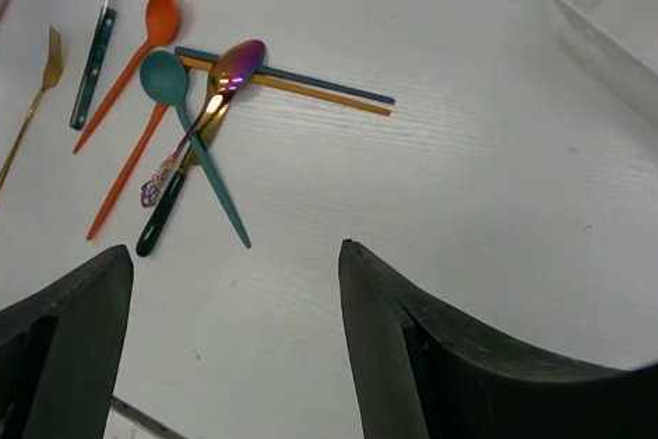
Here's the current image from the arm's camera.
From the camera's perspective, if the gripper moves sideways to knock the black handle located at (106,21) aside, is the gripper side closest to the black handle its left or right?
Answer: Left
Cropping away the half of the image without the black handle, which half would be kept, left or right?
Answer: Left
